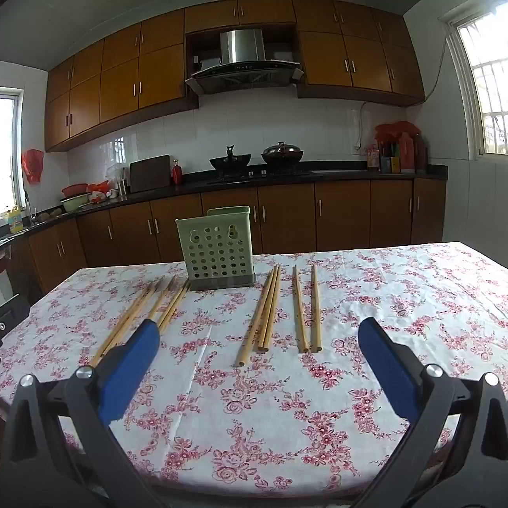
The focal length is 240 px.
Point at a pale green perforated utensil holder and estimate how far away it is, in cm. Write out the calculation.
Pixel: (216, 242)
Edge pixels: (182, 251), (251, 245)
Size in the image = sqrt((251 - 182)^2 + (251 - 245)^2) = 69 px
True size ≈ 12.6 cm
Depth = focal length * true size / size in the image = 240 * 12.6 / 69 = 43.8 cm
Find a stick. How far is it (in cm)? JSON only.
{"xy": [244, 353], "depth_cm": 28.1}
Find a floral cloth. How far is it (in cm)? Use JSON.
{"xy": [285, 424], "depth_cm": 18.4}
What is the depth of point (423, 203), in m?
1.521
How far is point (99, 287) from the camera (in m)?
0.487
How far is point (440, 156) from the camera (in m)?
1.457
